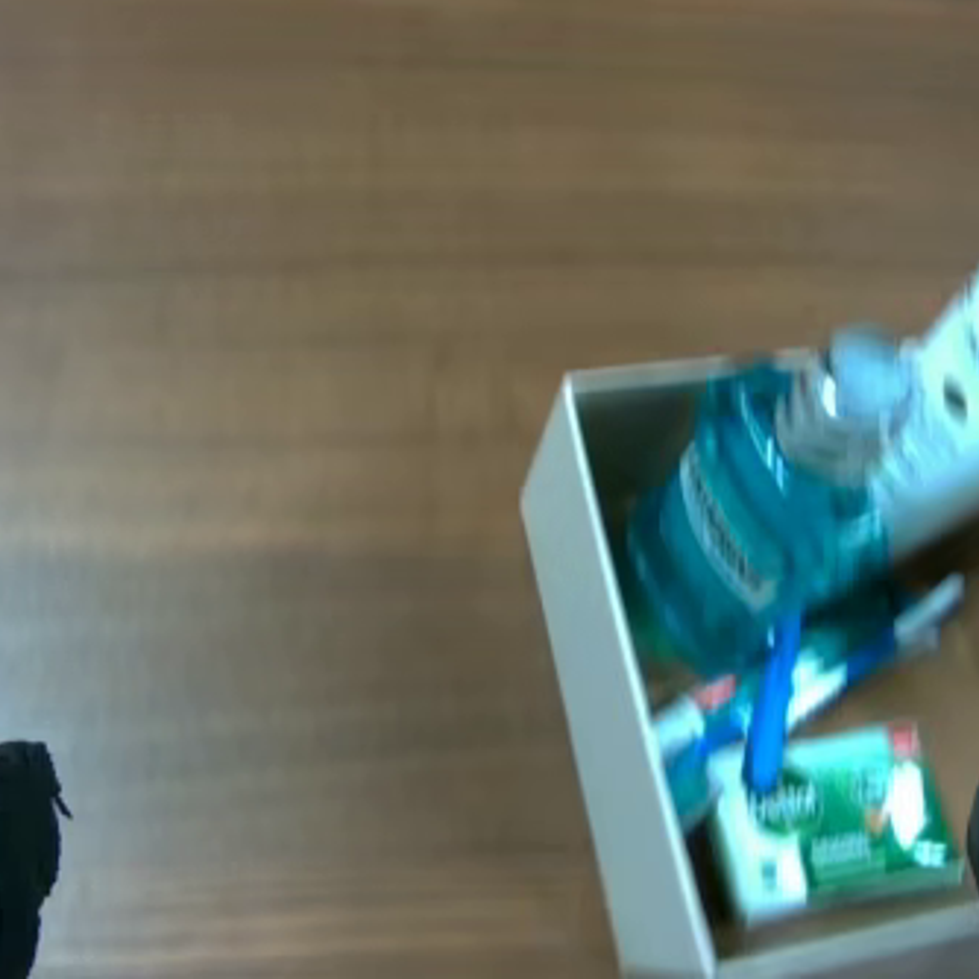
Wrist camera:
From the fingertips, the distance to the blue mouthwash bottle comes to 21cm.
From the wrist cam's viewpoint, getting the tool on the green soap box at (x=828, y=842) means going down.
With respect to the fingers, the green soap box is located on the right.
